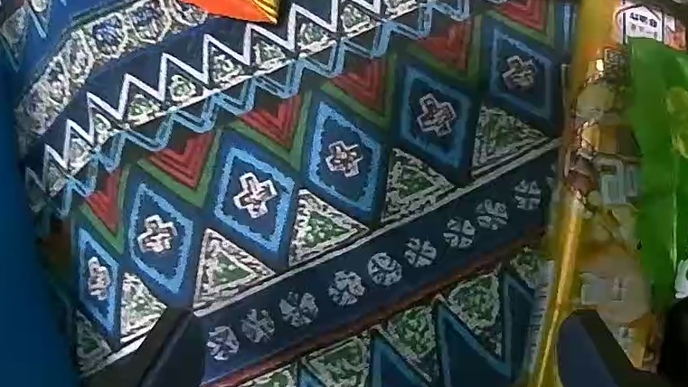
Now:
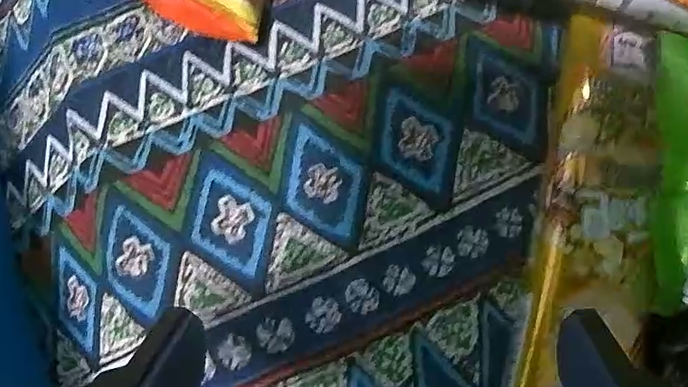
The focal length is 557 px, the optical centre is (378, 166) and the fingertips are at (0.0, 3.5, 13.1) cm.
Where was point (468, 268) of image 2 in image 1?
[488, 240]
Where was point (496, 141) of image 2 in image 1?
[513, 117]
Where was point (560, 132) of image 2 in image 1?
[575, 104]
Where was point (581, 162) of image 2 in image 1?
[596, 132]
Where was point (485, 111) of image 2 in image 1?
[502, 88]
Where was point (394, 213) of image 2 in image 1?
[414, 187]
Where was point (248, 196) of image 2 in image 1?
[270, 173]
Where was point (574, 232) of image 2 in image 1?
[593, 199]
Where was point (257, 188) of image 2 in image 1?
[278, 164]
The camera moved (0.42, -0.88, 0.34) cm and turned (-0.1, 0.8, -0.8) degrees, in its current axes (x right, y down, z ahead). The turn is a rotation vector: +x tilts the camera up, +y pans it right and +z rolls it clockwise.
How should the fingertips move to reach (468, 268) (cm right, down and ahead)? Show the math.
Match in image 1: (488, 240)
Lens distortion: small
Corrected for the turn = (488, 240) rotated by (0.1, -0.8, 0.8) degrees = (479, 240)
Parallax in y = 240 - 268 = -28 px
Pixels from centre = 240 - 166 = 74 px
Depth = (focal length * move down - pixels from centre * move ahead) / parallax = (557 * (-0.88) - 74 * 0.34) / (-28) = (-490.16 - 25.16) / (-28) = -515.32 / (-28) = 18.4 cm
Right of the camera = (x - centre x) * depth / focal length = (468 - 378) * 18.4 / 557 = 3.0 cm
Down from the camera = (y - centre y) * depth / focal length = (268 - 166) * 18.4 / 557 = 3.4 cm
Offset = (right, down, depth) - fingertips = (3.0, 3.4, 18.4) - (0.0, 3.5, 13.1) = (3.0, -0.1, 5.3) cm
Between the fingers? no
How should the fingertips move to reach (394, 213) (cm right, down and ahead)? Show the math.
Match in image 1: (414, 187)
Lens distortion: small
Corrected for the turn = (414, 187) rotated by (0.1, -0.8, 0.8) degrees = (406, 186)
Parallax in y = 186 - 213 = -27 px
Pixels from centre = 186 - 166 = 20 px
Depth = (focal length * move down - pixels from centre * move ahead) / parallax = (557 * (-0.88) - 20 * 0.34) / (-27) = (-490.16 - 6.8) / (-27) = -496.96 / (-27) = 18.4 cm
Right of the camera = (x - centre x) * depth / focal length = (394 - 378) * 18.4 / 557 = 0.5 cm
Down from the camera = (y - centre y) * depth / focal length = (213 - 166) * 18.4 / 557 = 1.6 cm
Offset = (right, down, depth) - fingertips = (0.5, 1.6, 18.4) - (0.0, 3.5, 13.1) = (0.5, -1.9, 5.3) cm
Between the fingers? no
